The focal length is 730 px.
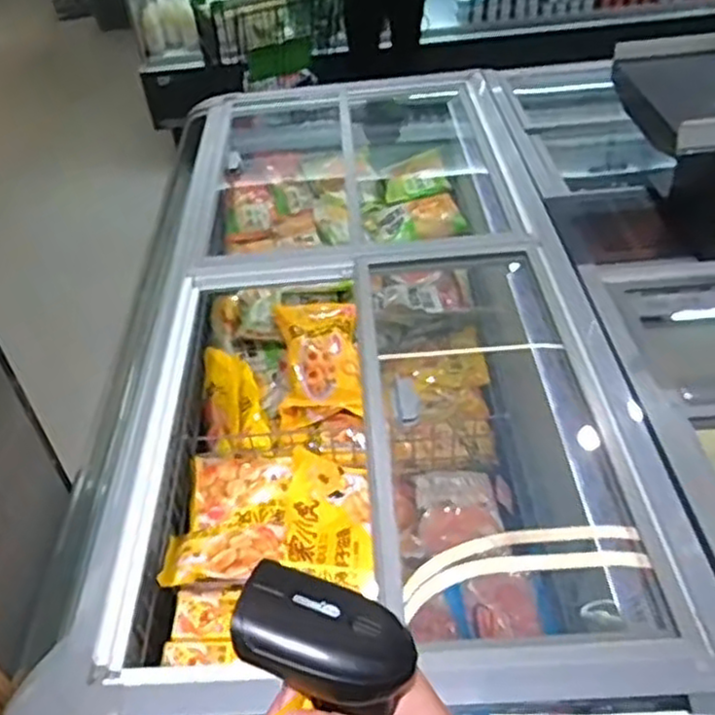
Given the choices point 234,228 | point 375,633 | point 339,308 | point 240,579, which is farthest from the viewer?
point 234,228

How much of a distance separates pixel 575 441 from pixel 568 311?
261 millimetres

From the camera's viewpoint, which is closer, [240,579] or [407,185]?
[240,579]

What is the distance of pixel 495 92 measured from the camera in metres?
1.829

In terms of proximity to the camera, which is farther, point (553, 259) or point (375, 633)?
point (553, 259)

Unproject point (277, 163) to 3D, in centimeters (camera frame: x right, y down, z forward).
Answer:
(-22.9, -55.2, 207.1)

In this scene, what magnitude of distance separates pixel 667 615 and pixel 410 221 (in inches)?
46.82

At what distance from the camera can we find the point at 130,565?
0.861 metres

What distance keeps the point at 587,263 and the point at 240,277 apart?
23.79 inches

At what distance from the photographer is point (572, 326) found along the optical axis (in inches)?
45.49

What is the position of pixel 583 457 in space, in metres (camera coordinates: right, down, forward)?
(0.298, 0.133, 0.980)

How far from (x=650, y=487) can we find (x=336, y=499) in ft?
1.950

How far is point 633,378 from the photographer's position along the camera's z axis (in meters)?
1.057

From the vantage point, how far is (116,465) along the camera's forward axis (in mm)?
1057

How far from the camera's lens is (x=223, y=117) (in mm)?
1865

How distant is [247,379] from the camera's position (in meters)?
1.522

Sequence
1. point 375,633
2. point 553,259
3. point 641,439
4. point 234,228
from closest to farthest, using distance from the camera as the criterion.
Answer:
point 375,633
point 641,439
point 553,259
point 234,228

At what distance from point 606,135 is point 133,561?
212.5 centimetres

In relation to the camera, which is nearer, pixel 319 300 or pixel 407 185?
pixel 319 300

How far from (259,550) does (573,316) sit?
0.625m

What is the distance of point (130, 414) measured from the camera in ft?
3.705

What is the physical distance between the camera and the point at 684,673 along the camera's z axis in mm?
748

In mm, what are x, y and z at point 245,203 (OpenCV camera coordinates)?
(-309, -422, 1989)
